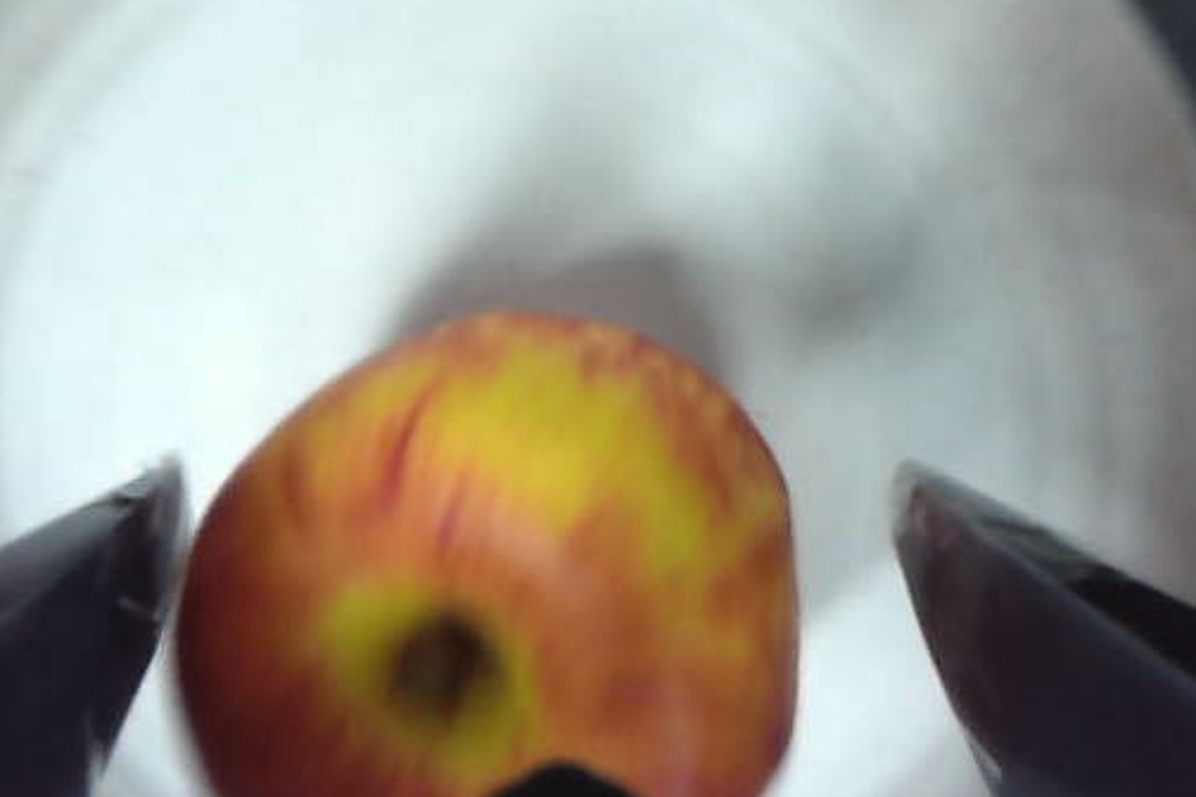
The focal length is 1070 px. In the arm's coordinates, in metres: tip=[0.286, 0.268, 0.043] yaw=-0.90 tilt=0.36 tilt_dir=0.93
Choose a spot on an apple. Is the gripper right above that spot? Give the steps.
Apple: at (506, 601)
Spot straight below the gripper: (544, 493)
Error right in the picture ≈ -0.001 m
Error up in the picture ≈ -0.003 m
Picture right, in the arm's axes = (cos(yaw), sin(yaw)) = (cos(-0.90), sin(-0.90)) = (0.622, -0.783)
Picture up, in the arm's axes = (-sin(yaw), cos(yaw)) = (0.783, 0.622)
Move = error right · picture right + error up · picture up = -0.001 · (0.622, -0.783) + (-0.003) · (0.783, 0.622) = (-0.003, -0.001) m
New position = tip + move = (0.286, 0.268) + (-0.003, -0.001) = (0.283, 0.267) m
Distance to move = √((-0.003)² + (-0.001)²) = 0.003 m
Lined up (within 0.02 m)? 0.003 < 0.02, so yes
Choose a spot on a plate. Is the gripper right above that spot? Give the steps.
Plate: at (482, 5)
Spot straight below the gripper: (544, 493)
Error right in the picture ≈ -0.013 m
Error up in the picture ≈ 0.066 m
Picture right, in the arm's axes = (cos(yaw), sin(yaw)) = (cos(-0.90), sin(-0.90)) = (0.622, -0.783)
Picture up, in the arm's axes = (-sin(yaw), cos(yaw)) = (0.783, 0.622)
Move = error right · picture right + error up · picture up = -0.013 · (0.622, -0.783) + 0.066 · (0.783, 0.622) = (0.044, 0.051) m
New position = tip + move = (0.286, 0.268) + (0.044, 0.051) = (0.330, 0.319) m
Distance to move = √(0.044² + 0.051²) = 0.067 m
Lined up (within 0.02 m)? 0.067 ≥ 0.02, so no
